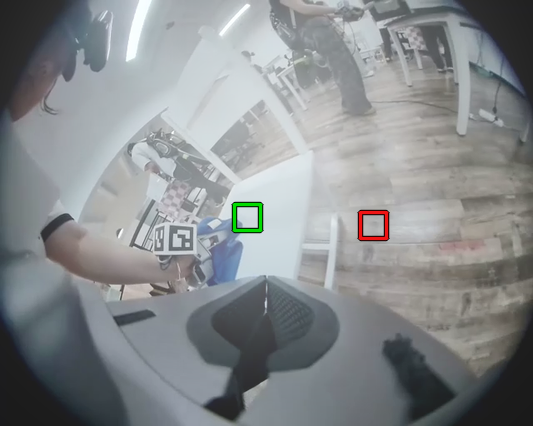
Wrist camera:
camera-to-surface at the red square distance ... 48.4 centimetres
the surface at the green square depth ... 37.2 centimetres
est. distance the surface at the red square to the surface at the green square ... 56.8 centimetres
